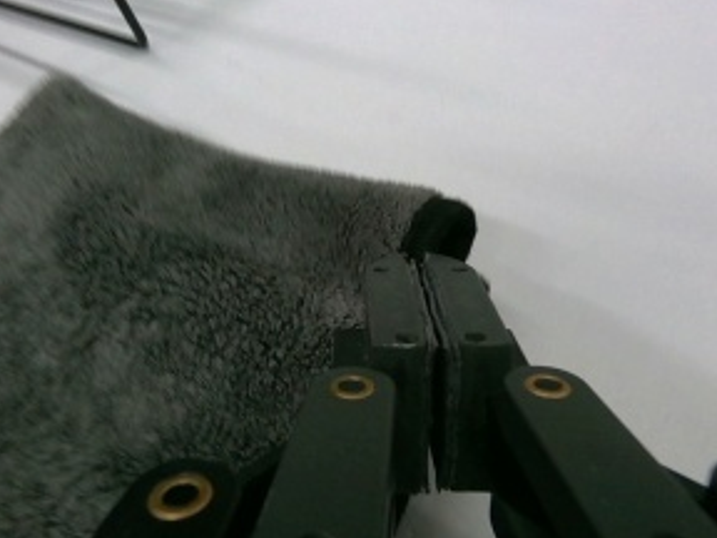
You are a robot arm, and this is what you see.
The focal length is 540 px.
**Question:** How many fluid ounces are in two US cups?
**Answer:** There are 16 US fluid ounces in two US cups.

**Question:** What's the distance to the white table @ x=685, y=128 from the camera position (centimeters)? No need to be exact.
**Answer:** 16 centimetres.

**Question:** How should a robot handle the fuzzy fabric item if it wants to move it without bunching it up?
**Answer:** Grip it firmly by an edge or corner and move it slowly so that the soft fabric doesn't bunch up.

**Question:** From the camera's point of view, is the point at x=548, y=175 more than 28 centimetres away? (yes/no)
**Answer:** No.

**Question:** hey which is further back, the point at x=618, y=499 or the point at x=187, y=335
**Answer:** The point at x=187, y=335.

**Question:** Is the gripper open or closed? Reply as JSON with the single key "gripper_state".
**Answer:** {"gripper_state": "closed"}

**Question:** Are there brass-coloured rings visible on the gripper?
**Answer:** Yes, there are brass-coloured rings on the gripper's dark parts.

